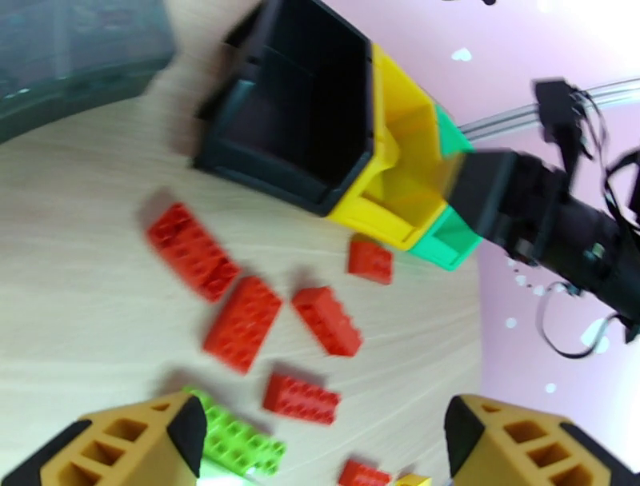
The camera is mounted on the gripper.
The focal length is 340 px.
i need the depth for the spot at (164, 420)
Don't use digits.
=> seven centimetres
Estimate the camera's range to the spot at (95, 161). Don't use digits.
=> seventeen centimetres
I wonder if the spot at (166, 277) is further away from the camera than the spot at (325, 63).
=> no
